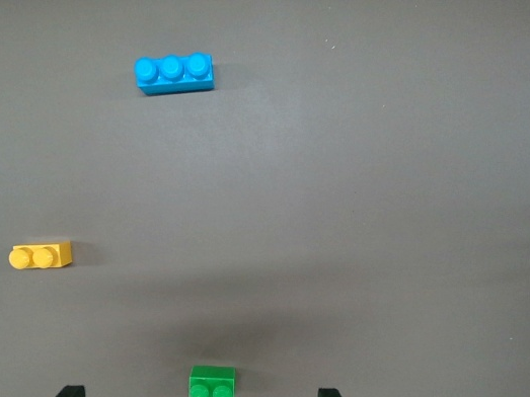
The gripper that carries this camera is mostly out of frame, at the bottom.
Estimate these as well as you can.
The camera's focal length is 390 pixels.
1. Relative to the TCP, is the yellow block at (42, 257) off to the right? Return a boolean.
false
2. Along the approach axis only, how far from the fingertips to the yellow block at (42, 257)? Use a full sentence.
The axial distance from the jaws to the yellow block at (42, 257) is 0.343 metres.
